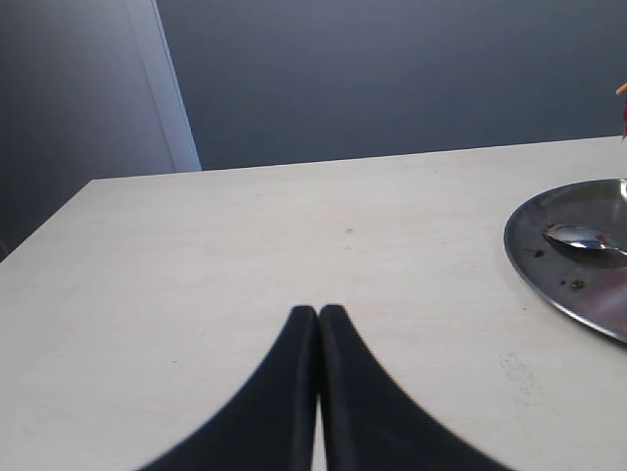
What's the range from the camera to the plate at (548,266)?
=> 431 mm.
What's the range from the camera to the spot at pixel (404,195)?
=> 597 mm.
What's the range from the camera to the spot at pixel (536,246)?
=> 455 mm.
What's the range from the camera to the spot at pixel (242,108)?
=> 1013 mm.
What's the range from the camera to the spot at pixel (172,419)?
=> 344 mm.
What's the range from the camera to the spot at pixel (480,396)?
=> 332 mm.
